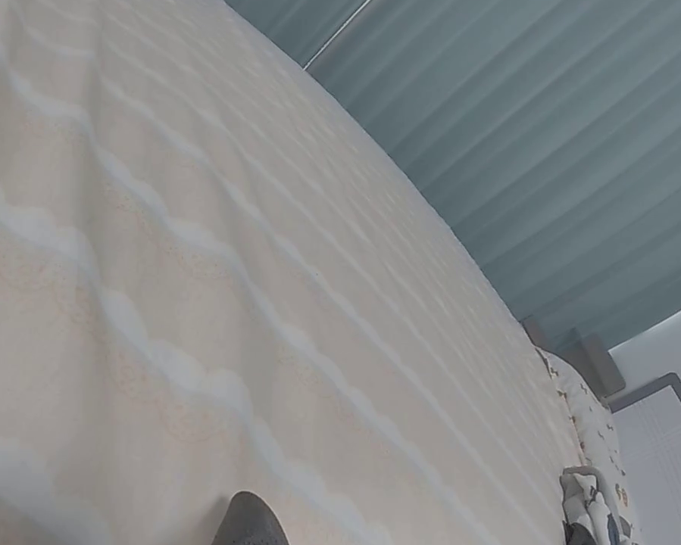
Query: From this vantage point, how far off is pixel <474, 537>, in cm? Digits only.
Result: 26.0
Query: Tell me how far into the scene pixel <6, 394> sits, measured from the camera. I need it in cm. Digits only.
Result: 7.8
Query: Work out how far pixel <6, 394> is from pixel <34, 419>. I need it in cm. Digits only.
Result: 1.1
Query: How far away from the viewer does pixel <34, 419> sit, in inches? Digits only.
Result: 3.2
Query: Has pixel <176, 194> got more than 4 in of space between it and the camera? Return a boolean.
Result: true
